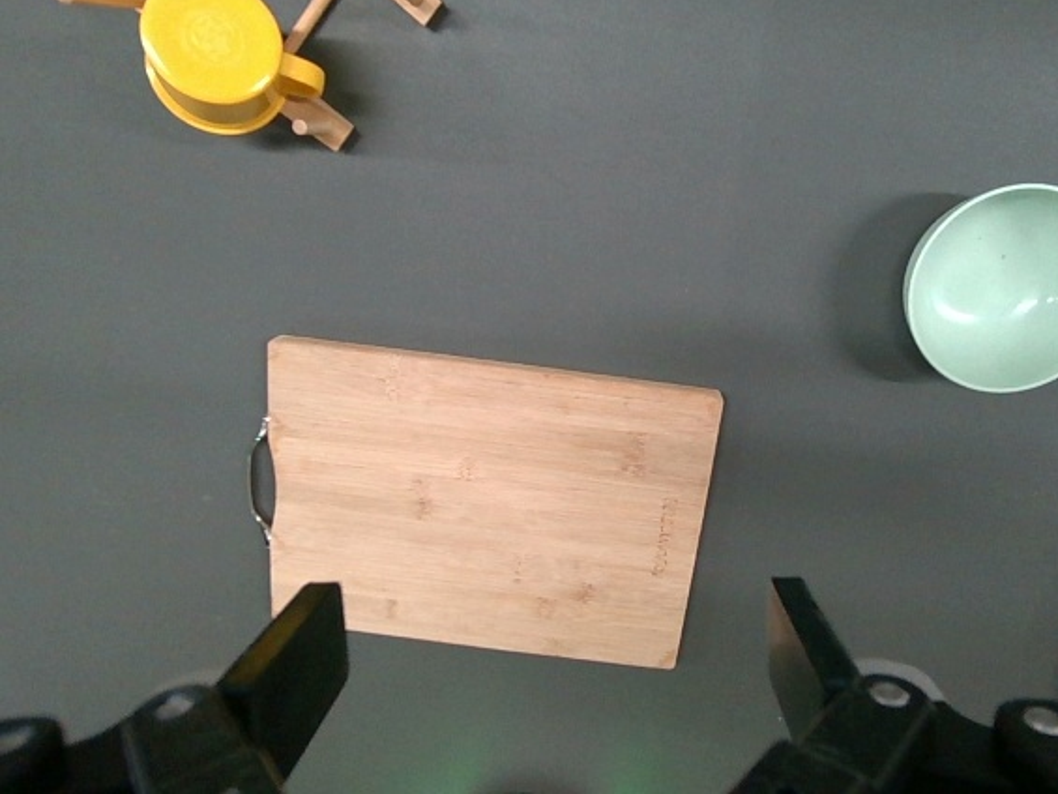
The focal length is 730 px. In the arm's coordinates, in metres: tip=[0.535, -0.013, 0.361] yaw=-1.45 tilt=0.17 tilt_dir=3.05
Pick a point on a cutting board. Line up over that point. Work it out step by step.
Cutting board: at (489, 504)
Going straight down, the gripper lands at: (608, 310)
Error right in the image: about -0.091 m
Error up in the image: about -0.146 m
Image right, in the arm's axes = (cos(yaw), sin(yaw)) = (cos(-1.45), sin(-1.45)) = (0.121, -0.993)
Image up, in the arm's axes = (-sin(yaw), cos(yaw)) = (0.993, 0.121)
Move = error right * image right + error up * image up = -0.091 * (0.121, -0.993) + (-0.146) * (0.993, 0.121) = (-0.156, 0.073) m
Goal = tip + move = (0.535, -0.013) + (-0.156, 0.073) = (0.379, 0.060) m
Distance to move = sqrt((-0.156)^2 + 0.073^2) = 0.172 m
Lined up to begin with (within 0.02 m)? 0.172 >= 0.02, so no
